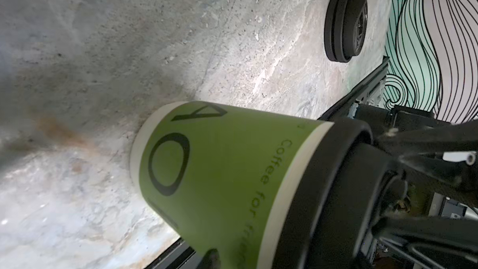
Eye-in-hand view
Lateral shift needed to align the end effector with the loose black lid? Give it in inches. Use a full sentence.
To line the gripper up with the loose black lid, it needs to move 3.4 in to the right.
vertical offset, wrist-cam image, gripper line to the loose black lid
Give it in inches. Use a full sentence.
The up/down move of the end effector in its own frame that lines it up with the loose black lid is 0.9 in up.
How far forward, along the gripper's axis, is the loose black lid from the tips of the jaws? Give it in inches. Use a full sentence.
Only counting the approach direction, the loose black lid is forward of the fingertip plane by 10.5 in.
